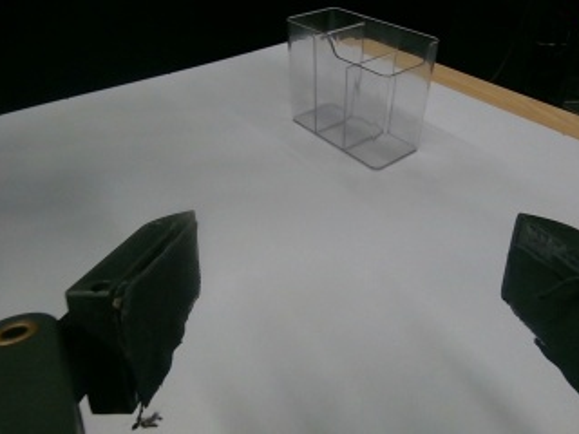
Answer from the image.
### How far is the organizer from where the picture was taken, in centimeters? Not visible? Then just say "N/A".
About 30.8 centimeters from the camera.

